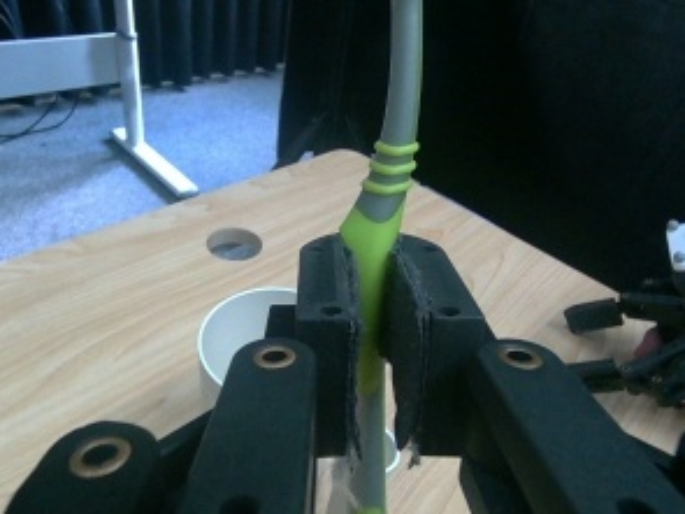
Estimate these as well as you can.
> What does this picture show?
A black two-jaw gripper grasps a slim grey and green object over a light wood table with a white round container on it, while part of another black gripper is visible at the right and dark curtains and blue carpet are in the background.
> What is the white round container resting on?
The wooden table
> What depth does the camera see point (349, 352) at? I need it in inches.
3.2
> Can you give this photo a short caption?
A black robot gripper holds a grey and lime-green handle above a wooden table.
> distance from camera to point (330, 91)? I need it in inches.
56.5
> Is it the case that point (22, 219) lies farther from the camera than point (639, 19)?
Yep.
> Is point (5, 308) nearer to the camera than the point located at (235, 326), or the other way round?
point located at (235, 326)
